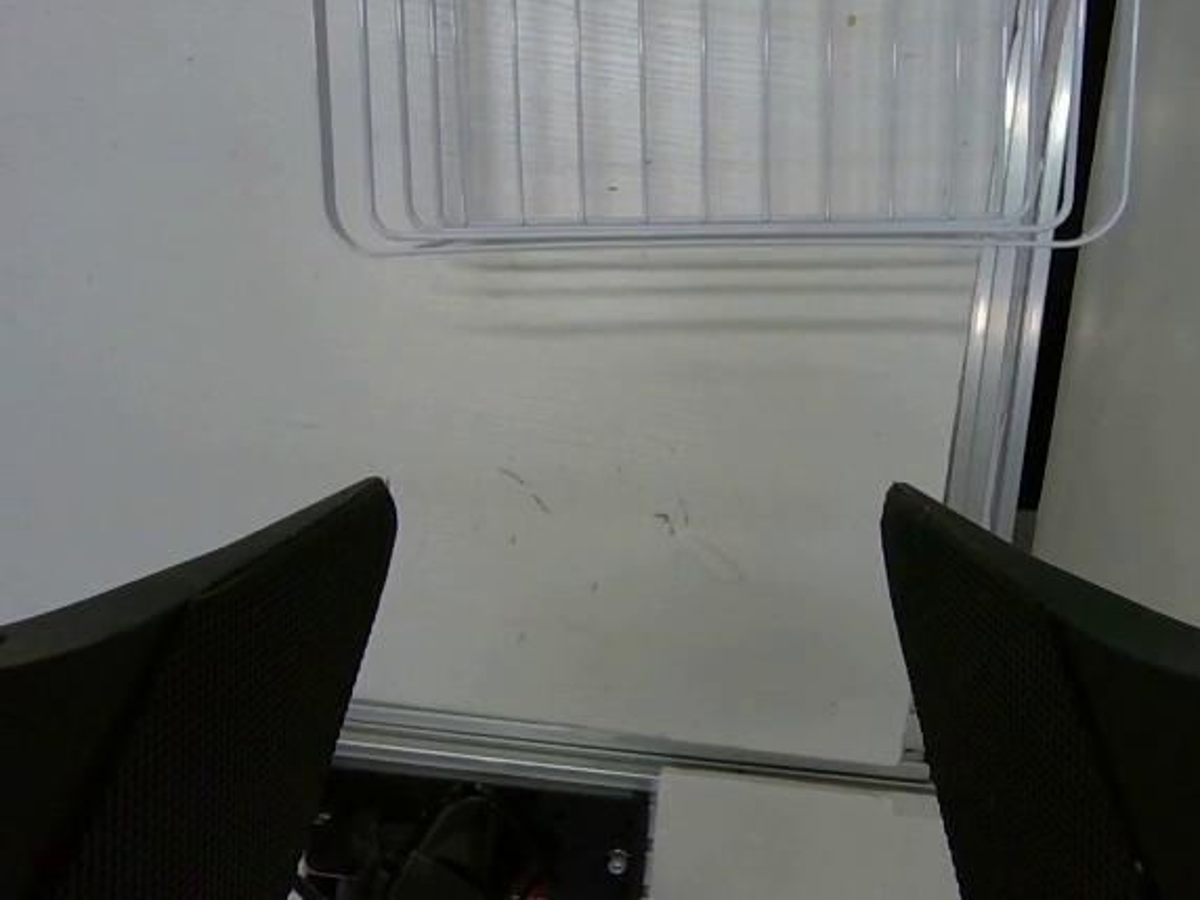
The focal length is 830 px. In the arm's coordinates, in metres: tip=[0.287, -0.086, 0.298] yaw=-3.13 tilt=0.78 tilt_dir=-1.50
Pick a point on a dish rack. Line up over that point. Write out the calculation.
Dish rack: pixel (556, 70)
Where the gripper would land: (690, 381)
Gap right in the picture ≈ -0.069 m
Gap up in the picture ≈ 0.159 m
Picture right, in the arm's axes = (cos(yaw), sin(yaw)) = (cos(-3.13), sin(-3.13)) = (-1.000, -0.012)
Picture up, in the arm's axes = (-sin(yaw), cos(yaw)) = (0.012, -1.000)
Move = gap right * picture right + gap up * picture up = -0.069 * (-1.000, -0.012) + 0.159 * (0.012, -1.000) = (0.071, -0.158) m
Target = tip + move = (0.287, -0.086) + (0.071, -0.158) = (0.358, -0.244) m
Distance to move = sqrt(0.071^2 + (-0.158)^2) = 0.173 m
Lined up before moving (within 0.02 m)? 0.173 >= 0.02, so no
